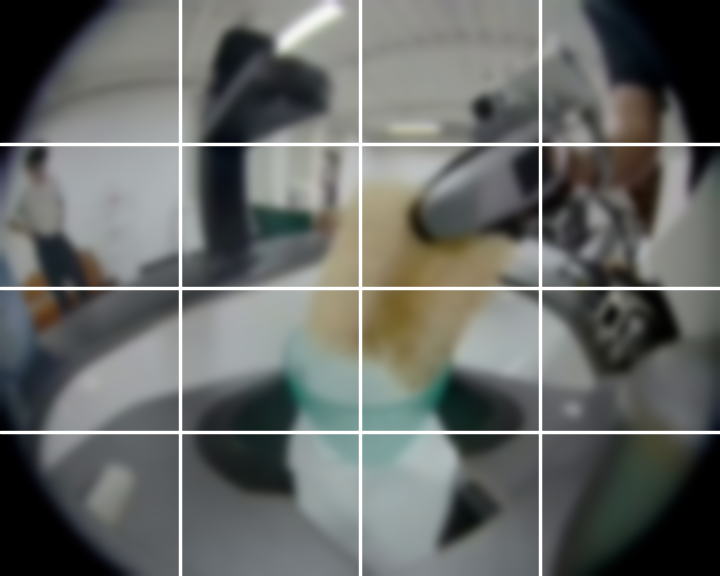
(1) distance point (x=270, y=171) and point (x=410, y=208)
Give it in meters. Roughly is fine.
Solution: 3.8
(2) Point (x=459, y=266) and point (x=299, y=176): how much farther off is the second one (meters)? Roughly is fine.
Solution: 3.1
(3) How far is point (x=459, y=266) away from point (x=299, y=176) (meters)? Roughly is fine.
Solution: 4.2
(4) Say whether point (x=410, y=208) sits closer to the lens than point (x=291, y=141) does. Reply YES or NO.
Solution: YES
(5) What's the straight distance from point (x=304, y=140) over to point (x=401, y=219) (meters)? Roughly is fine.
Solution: 4.4
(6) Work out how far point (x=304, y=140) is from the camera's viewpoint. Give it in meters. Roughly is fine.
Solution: 2.9
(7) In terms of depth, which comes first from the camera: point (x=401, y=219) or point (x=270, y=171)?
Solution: point (x=401, y=219)
